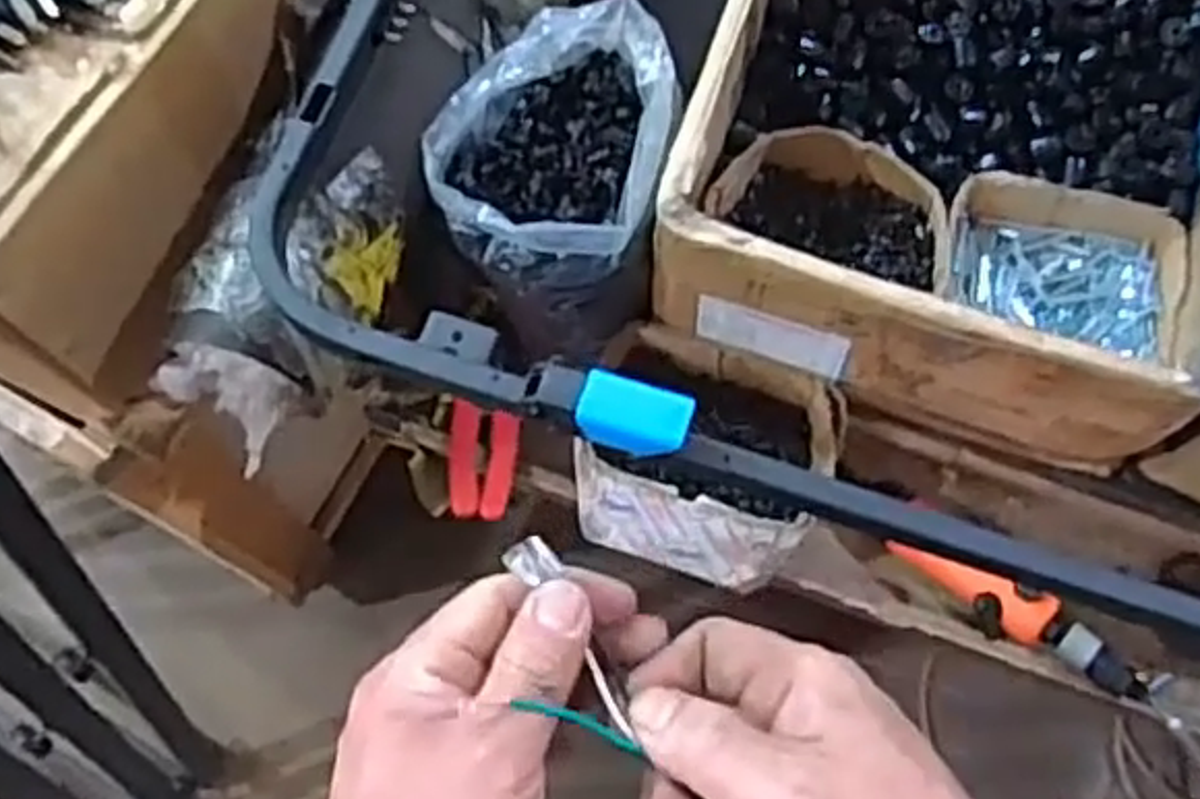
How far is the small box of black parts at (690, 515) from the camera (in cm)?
82.4
